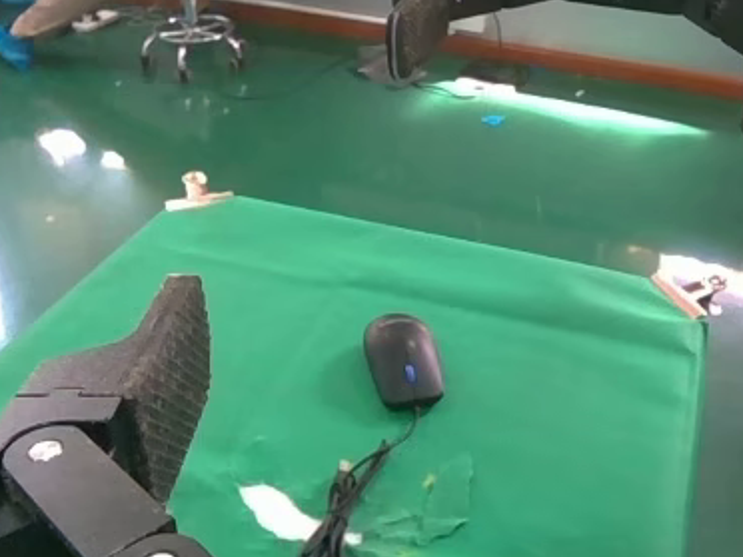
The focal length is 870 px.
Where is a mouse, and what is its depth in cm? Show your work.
Pixel: (404, 360)
Edge pixels: (371, 370), (438, 353)
Apparent size = sqrt((438 - 371)^2 + (370 - 353)^2) = 69 px
True size: about 5.7 cm
Distance from the camera = focal length * true size / apparent size = 870 * 5.7 / 69 = 71.9 cm
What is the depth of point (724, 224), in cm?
239.9
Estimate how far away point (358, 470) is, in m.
0.65
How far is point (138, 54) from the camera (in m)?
3.25
